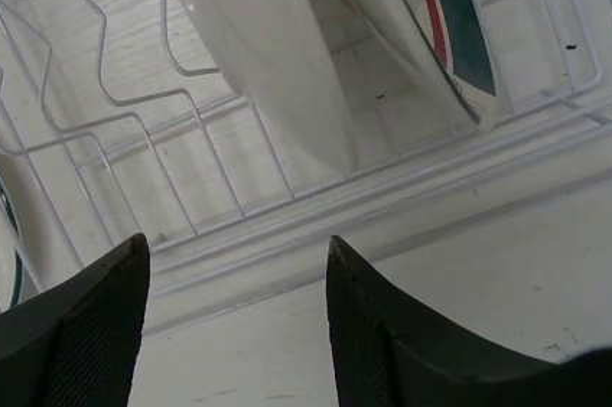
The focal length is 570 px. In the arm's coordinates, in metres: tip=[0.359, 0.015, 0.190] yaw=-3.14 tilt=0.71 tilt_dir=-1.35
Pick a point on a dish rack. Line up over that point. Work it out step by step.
Dish rack: pixel (274, 192)
Going straight down, the gripper lands at: (307, 155)
Gap right in the picture ≈ -0.018 m
Gap up in the picture ≈ -0.022 m
Picture right, in the arm's axes = (cos(yaw), sin(yaw)) = (cos(-3.14), sin(-3.14)) = (-1.000, -0.002)
Picture up, in the arm's axes = (-sin(yaw), cos(yaw)) = (0.002, -1.000)
Move = gap right × picture right + gap up × picture up = -0.018 × (-1.000, -0.002) + (-0.022) × (0.002, -1.000) = (0.018, 0.022) m
New position = tip + move = (0.359, 0.015) + (0.018, 0.022) = (0.377, 0.037) m
Length of the move = √(0.018² + 0.022²) = 0.028 m
Lined up to begin with (within 0.02 m)? 0.028 ≥ 0.02, so no
